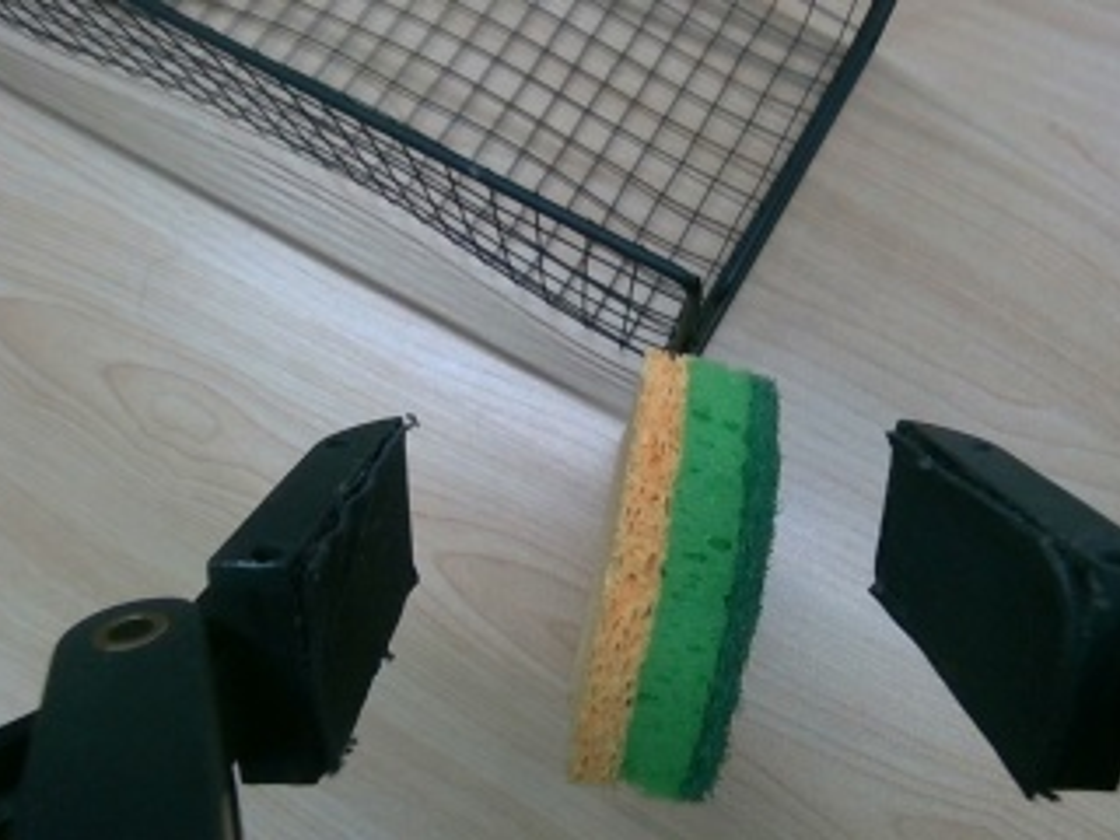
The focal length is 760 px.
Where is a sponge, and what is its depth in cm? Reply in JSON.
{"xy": [677, 610], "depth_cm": 12.5}
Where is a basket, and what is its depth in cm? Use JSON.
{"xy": [593, 131], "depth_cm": 25.9}
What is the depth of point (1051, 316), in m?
0.239
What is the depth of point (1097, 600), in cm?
6.6
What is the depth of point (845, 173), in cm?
25.3
